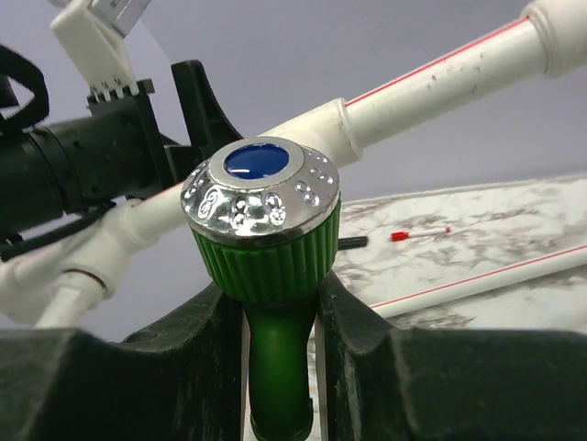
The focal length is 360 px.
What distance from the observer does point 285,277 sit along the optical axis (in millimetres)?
85

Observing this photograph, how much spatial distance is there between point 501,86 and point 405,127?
0.139 feet

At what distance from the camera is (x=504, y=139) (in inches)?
23.96

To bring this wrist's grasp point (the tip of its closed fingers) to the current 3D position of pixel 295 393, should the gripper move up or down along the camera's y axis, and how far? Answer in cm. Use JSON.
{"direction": "down", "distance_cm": 2.9}

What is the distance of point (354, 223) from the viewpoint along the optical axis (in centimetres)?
78.3

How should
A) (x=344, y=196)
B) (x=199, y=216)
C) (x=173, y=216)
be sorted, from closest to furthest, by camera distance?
(x=199, y=216) → (x=173, y=216) → (x=344, y=196)

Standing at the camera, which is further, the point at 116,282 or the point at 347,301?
the point at 116,282

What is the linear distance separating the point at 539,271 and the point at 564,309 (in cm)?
5.3

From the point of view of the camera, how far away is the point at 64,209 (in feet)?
0.702

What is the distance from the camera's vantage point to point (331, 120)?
169mm

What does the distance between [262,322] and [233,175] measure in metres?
0.043

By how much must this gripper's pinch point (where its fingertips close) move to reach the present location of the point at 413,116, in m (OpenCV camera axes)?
(0.059, -0.068, 0.014)

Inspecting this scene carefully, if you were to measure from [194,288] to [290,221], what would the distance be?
2.556 feet

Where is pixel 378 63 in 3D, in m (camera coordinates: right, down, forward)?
(0.139, -0.270, 0.608)

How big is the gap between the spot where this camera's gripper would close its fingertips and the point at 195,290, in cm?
70.8

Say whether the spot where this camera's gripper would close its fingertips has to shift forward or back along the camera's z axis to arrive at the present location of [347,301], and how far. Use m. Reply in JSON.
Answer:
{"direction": "back", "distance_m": 0.052}

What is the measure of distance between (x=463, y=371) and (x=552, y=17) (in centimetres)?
16.3

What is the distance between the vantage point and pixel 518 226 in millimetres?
560

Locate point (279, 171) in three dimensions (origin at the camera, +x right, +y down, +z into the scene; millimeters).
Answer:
(-4, -12, 85)

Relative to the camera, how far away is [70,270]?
21.0cm

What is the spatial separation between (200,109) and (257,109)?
0.600 metres

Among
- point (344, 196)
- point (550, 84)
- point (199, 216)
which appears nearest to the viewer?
point (199, 216)

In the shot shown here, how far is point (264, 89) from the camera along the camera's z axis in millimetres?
751

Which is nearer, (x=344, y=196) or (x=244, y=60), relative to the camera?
(x=244, y=60)

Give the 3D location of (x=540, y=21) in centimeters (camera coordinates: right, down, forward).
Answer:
(9.5, -7.9, 13.9)

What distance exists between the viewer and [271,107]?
2.553 ft

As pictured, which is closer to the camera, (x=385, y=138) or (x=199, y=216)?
(x=199, y=216)
